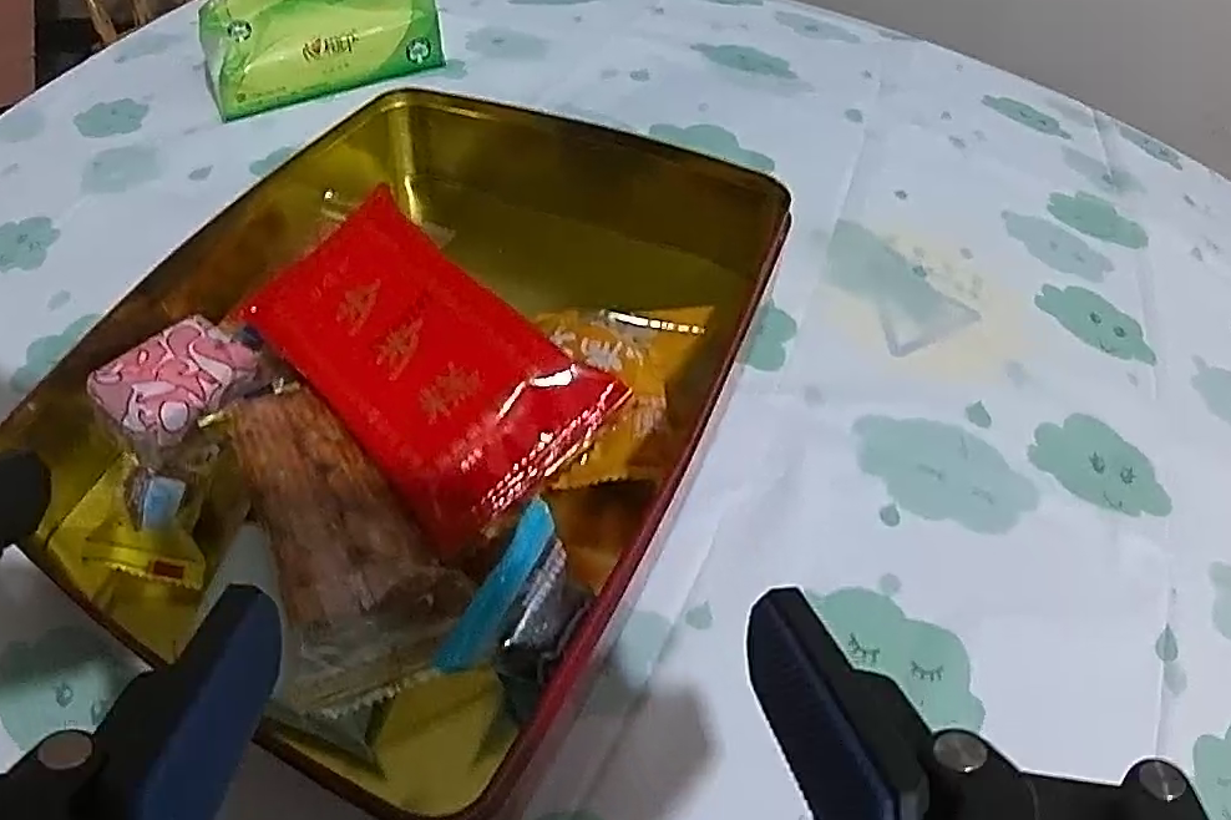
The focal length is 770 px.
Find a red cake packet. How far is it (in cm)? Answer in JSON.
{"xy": [451, 393], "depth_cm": 19.0}
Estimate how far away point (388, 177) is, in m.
0.323
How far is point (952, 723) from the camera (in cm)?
17.2
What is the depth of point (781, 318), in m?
0.278
